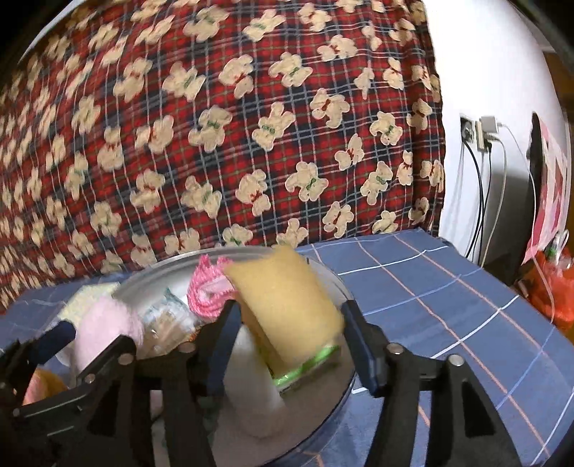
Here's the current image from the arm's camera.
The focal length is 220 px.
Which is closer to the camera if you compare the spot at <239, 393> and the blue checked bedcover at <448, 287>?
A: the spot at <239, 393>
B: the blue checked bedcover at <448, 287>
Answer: A
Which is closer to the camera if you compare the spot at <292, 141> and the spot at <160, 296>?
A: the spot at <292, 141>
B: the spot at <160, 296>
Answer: B
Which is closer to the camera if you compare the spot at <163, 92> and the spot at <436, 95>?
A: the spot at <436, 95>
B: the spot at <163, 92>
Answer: B
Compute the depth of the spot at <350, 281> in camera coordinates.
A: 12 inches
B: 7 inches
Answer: A
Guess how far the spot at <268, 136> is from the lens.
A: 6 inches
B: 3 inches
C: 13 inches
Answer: C
